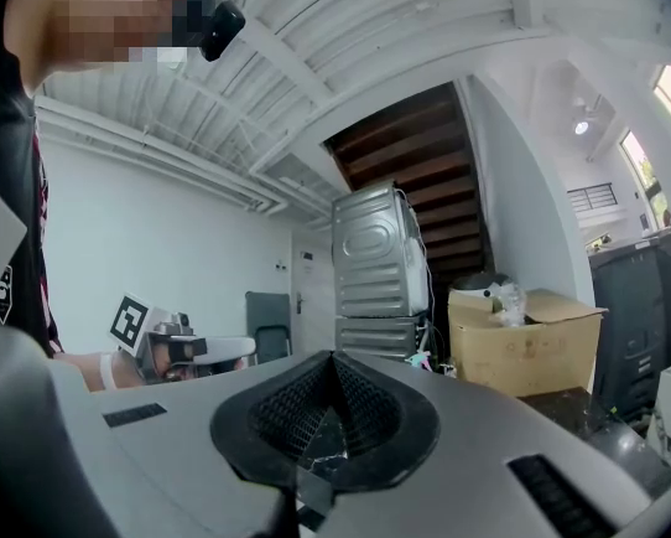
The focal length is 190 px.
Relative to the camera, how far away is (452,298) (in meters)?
0.963

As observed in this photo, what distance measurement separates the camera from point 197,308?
1.737 metres

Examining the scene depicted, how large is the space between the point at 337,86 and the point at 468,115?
3.448 feet

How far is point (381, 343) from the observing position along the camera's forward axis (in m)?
0.995

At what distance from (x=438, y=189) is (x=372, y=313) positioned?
4.691ft

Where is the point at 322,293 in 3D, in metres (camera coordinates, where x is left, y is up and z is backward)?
(0.225, -0.419, -3.211)

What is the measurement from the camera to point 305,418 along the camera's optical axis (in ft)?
0.260

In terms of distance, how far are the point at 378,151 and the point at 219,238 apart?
79.36 inches

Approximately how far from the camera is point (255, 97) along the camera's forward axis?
1.109 metres

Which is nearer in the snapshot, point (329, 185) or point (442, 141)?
point (442, 141)

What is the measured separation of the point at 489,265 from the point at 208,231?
3324mm

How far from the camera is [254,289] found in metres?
2.293

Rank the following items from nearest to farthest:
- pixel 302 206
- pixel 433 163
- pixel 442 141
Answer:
pixel 442 141, pixel 433 163, pixel 302 206

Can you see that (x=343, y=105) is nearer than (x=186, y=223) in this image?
Yes

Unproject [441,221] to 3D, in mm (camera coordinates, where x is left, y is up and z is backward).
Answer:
(-1153, 510, -1822)

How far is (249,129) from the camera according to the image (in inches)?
55.28

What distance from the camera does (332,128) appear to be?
1.293 meters

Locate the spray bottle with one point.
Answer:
(421, 363)
